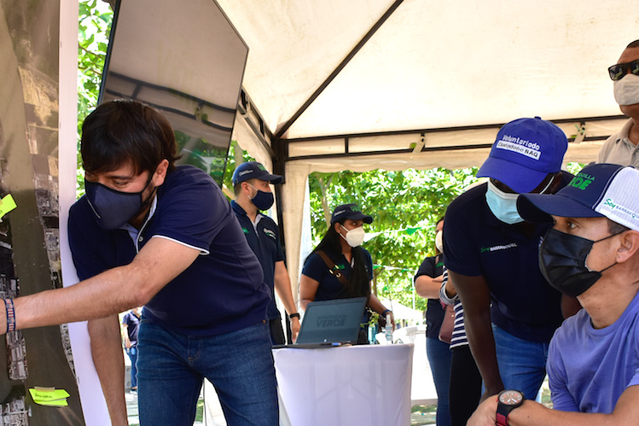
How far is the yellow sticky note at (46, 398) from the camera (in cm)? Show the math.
Endpoints: (29, 393), (69, 396)
True span ≈ 9.8 cm
Span in the image = √((69 − 29)² + (396 − 393)²) = 40 px
Focal length ≈ 710 px
Distance from the camera = focal length × true span ÷ span in the image = 710 × 9.8 ÷ 40 = 174.0 cm
